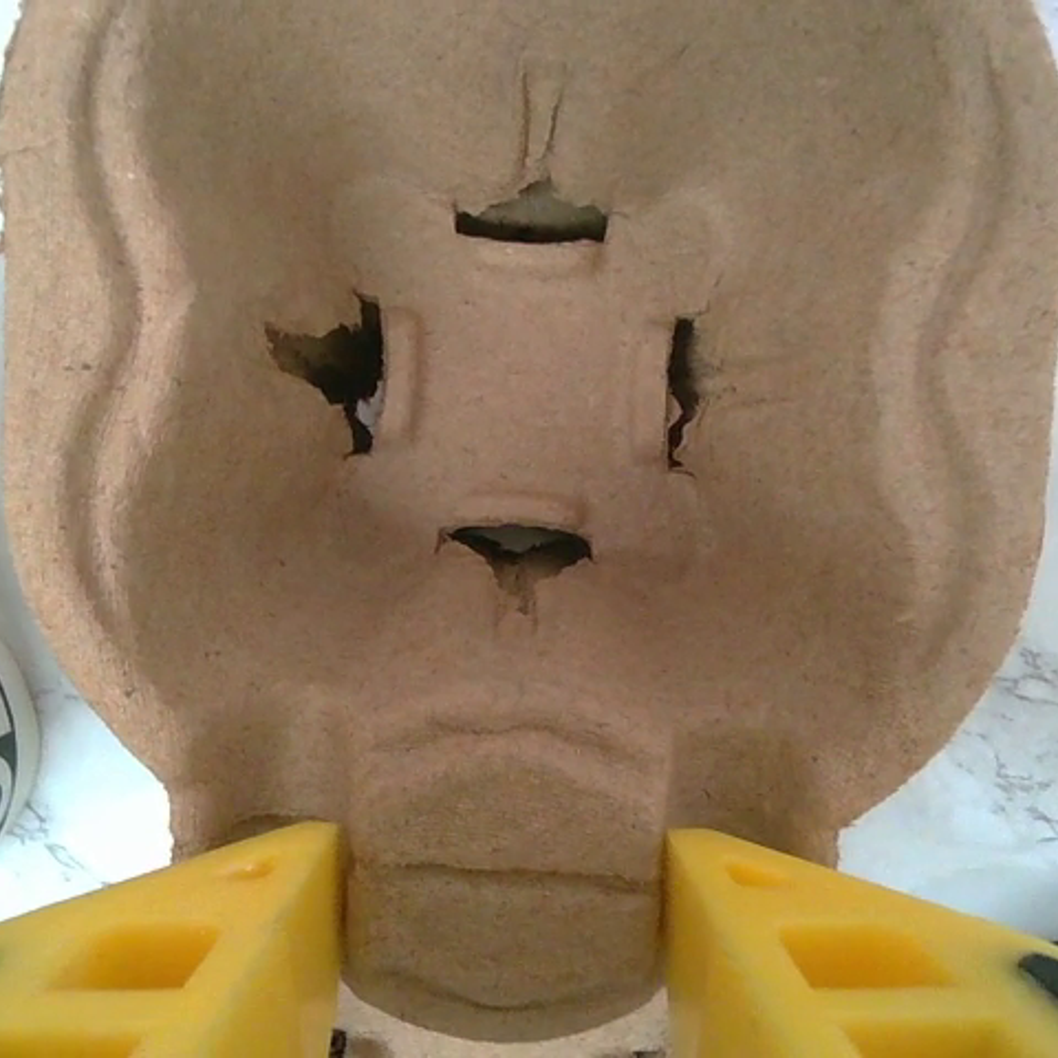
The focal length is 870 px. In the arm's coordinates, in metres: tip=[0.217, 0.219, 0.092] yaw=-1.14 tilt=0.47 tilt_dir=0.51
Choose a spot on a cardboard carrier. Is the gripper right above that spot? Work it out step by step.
Cardboard carrier: pixel (532, 331)
Going straight down, the gripper lands at: (502, 866)
Gap right in the picture ≈ 0.003 m
Gap up in the picture ≈ 0.066 m
Picture right, in the arm's axes = (cos(yaw), sin(yaw)) = (cos(-1.14), sin(-1.14)) = (0.418, -0.909)
Picture up, in the arm's axes = (-sin(yaw), cos(yaw)) = (0.909, 0.418)
Move = gap right * picture right + gap up * picture up = 0.003 * (0.418, -0.909) + 0.066 * (0.909, 0.418) = (0.061, 0.025) m
Target = tip + move = (0.217, 0.219) + (0.061, 0.025) = (0.278, 0.244) m
Distance to move = sqrt(0.061^2 + 0.025^2) = 0.066 m
Lined up (within 0.02 m)? 0.066 >= 0.02, so no
